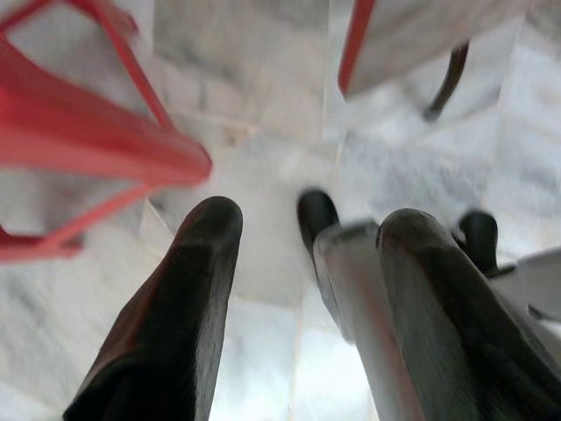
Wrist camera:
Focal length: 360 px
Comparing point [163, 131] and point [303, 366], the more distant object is point [303, 366].
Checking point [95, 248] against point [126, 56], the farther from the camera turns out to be point [95, 248].
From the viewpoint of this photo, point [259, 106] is 0.638 meters away.
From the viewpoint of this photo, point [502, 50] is 0.631 meters away.
